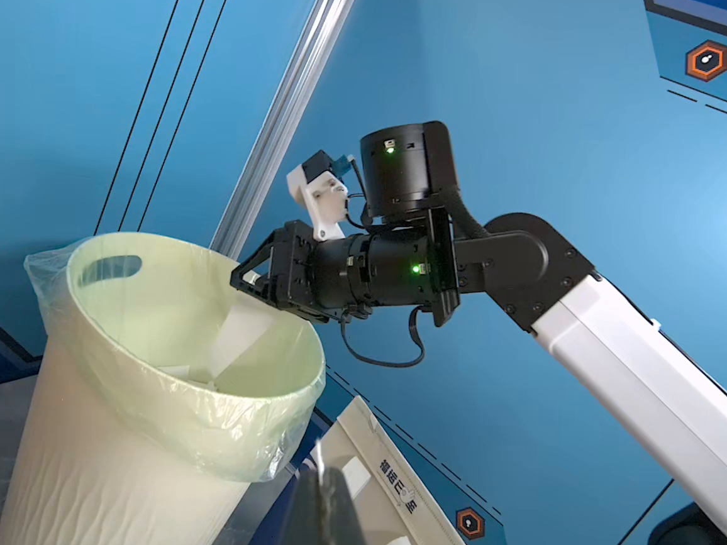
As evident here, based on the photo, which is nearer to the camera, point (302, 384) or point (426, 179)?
point (426, 179)

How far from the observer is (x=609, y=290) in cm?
28.8

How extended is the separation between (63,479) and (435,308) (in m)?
0.33

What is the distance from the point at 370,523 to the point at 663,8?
68.6 centimetres

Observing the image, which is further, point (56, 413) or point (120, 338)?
point (120, 338)

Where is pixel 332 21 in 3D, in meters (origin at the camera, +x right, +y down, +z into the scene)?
(-0.056, -0.414, 0.722)

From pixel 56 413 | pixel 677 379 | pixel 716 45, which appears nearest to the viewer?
pixel 677 379

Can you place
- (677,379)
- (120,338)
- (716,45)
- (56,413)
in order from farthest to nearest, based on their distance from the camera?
(716,45)
(120,338)
(56,413)
(677,379)

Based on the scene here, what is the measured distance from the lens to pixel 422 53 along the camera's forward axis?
0.69 meters

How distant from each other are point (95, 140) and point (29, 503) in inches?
15.19

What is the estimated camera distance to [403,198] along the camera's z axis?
30.9 centimetres

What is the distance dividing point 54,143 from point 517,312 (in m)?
0.53

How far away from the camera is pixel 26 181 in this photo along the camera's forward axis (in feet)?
1.51

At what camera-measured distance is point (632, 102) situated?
593mm

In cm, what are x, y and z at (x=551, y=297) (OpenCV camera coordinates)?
(12.0, 1.4, 28.9)

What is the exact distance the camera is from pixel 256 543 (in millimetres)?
501

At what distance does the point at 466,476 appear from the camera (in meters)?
0.70

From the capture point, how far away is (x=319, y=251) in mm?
368

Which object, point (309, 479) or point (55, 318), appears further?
point (55, 318)

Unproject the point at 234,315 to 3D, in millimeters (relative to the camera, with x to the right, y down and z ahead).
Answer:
(-172, 52, 545)

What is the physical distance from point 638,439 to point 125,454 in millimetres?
362

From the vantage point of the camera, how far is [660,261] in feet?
1.95

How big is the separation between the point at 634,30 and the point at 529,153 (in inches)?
7.41
